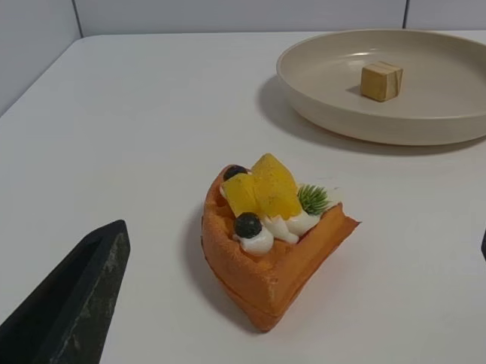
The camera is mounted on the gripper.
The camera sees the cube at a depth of 419mm.
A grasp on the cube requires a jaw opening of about 35mm.
